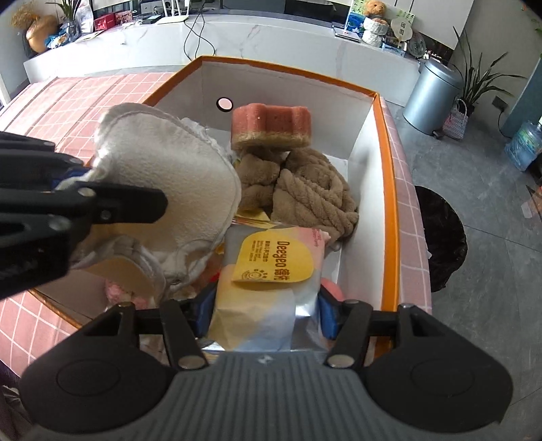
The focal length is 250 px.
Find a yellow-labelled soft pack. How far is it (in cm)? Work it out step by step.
Position in the image: (270, 256)
Edges: (238, 255), (311, 257)
Span in the image = sqrt((311 - 238)^2 + (257 - 255)^2) = 73 px
Actual span: about 4.3 cm
Depth = focal length * actual span / span in the image = 250 * 4.3 / 73 = 14.7 cm
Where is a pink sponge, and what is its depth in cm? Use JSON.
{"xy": [279, 127], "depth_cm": 20.1}
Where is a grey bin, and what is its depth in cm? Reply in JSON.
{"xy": [428, 108], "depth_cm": 102.5}
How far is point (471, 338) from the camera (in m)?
0.608
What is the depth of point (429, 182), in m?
0.954
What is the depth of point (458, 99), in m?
1.013
